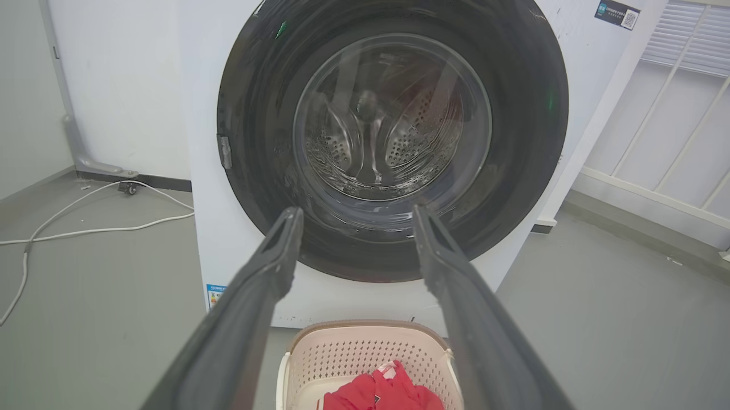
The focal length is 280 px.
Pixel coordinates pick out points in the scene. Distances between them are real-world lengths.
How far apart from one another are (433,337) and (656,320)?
0.954 metres

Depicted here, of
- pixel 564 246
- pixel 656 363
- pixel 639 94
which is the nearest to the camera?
pixel 656 363

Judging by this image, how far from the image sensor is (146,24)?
80.7 cm

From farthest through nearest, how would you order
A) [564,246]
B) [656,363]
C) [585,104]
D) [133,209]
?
[564,246] → [133,209] → [656,363] → [585,104]

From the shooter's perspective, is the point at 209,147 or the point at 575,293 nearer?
the point at 209,147

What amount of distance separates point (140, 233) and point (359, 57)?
2.897 ft

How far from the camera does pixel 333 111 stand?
0.451 metres

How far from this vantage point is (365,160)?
0.506 metres

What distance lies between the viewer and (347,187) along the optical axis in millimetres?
520

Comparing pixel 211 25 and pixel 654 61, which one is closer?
pixel 211 25

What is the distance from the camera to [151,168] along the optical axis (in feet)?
3.427

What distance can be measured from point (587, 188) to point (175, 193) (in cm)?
220.6

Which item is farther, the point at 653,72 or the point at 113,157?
the point at 653,72

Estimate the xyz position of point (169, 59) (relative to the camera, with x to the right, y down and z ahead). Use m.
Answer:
(-0.601, -0.433, 0.857)

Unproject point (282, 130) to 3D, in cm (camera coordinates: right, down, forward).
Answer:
(-11.9, -10.0, 41.8)

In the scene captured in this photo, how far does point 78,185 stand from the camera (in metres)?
1.002

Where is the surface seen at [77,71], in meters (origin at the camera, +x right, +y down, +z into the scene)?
(-0.924, -0.412, 0.863)

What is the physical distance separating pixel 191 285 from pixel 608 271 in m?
1.501

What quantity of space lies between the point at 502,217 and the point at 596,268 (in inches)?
39.92

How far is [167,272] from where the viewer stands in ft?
2.447

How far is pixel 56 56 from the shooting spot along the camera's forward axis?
32.70 inches

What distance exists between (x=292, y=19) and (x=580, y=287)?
1.226 meters

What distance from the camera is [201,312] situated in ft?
2.143
